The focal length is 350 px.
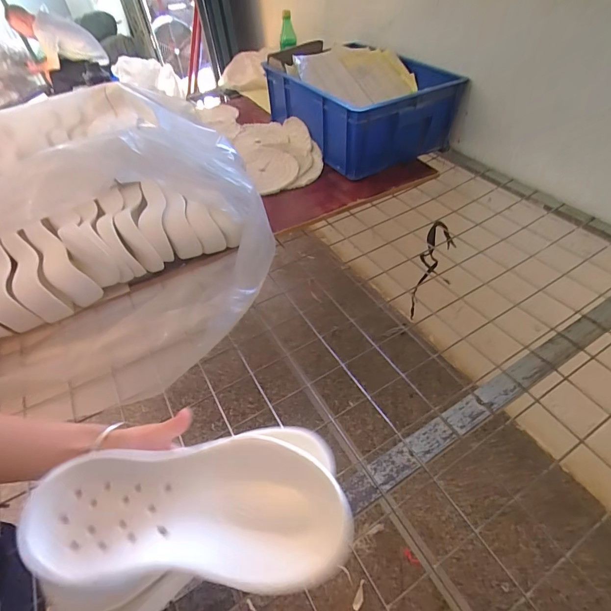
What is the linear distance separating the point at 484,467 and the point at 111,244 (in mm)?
1261

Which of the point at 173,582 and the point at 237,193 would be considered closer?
the point at 173,582

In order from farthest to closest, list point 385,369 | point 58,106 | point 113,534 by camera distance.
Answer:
1. point 385,369
2. point 58,106
3. point 113,534

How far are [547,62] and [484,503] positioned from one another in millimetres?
1172

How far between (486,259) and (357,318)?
3.047 ft

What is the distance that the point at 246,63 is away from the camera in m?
1.435

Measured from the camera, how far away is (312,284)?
5.658 ft

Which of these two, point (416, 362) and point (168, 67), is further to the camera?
point (416, 362)

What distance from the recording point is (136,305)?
0.687 meters

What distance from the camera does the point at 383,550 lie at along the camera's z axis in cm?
104.3

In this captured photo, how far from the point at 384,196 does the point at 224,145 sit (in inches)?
15.39

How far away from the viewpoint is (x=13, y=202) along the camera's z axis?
519 millimetres

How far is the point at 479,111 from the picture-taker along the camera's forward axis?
87.8 centimetres

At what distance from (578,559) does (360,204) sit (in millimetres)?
1165

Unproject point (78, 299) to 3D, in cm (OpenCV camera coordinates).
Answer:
(-40.9, -1.1, 63.9)

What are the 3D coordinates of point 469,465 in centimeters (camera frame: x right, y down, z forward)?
(54.3, 53.0, 117.2)

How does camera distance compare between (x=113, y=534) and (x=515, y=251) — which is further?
(x=515, y=251)

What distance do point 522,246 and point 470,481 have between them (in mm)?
813

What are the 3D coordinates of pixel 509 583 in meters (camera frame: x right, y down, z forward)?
(0.560, 0.761, 0.970)

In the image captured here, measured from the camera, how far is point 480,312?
0.622 metres

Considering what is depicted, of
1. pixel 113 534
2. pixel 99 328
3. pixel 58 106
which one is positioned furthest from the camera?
pixel 58 106

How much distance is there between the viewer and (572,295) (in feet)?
2.041

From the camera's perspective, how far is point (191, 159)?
643 mm
